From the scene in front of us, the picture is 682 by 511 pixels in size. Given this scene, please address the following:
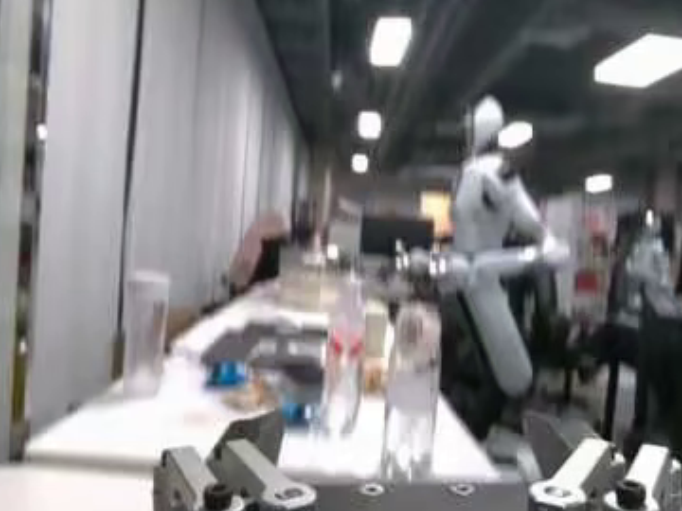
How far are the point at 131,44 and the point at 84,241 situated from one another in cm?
119.8

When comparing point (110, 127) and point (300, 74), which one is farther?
point (300, 74)

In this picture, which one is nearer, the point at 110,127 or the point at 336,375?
the point at 336,375

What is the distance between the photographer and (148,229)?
146.39 inches

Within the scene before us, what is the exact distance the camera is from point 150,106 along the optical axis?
12.158ft

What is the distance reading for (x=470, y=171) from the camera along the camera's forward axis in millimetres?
2363

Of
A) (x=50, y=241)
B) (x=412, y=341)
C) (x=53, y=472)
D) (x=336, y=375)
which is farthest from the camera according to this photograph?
(x=50, y=241)

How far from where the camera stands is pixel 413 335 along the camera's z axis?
31.07 inches

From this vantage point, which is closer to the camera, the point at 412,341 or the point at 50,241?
the point at 412,341

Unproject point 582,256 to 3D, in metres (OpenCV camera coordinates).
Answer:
(2.158, 0.010, 5.486)

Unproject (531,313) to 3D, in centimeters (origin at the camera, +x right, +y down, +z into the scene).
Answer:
(125.0, 37.9, 403.4)

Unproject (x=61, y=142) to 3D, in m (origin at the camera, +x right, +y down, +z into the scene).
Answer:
(-1.165, -0.468, 2.668)

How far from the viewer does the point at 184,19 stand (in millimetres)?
4375

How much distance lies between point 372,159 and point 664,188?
3.379m

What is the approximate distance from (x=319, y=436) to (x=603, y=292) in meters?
5.162

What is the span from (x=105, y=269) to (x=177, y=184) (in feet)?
4.052

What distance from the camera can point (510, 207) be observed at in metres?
2.192

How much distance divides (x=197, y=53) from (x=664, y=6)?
4211mm

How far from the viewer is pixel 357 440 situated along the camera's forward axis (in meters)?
0.882

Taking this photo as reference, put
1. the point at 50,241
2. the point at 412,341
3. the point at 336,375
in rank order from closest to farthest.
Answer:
the point at 412,341 → the point at 336,375 → the point at 50,241

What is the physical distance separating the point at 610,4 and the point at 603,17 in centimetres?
19.1

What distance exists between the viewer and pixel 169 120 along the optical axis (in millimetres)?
4045

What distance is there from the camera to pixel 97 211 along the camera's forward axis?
9.958ft
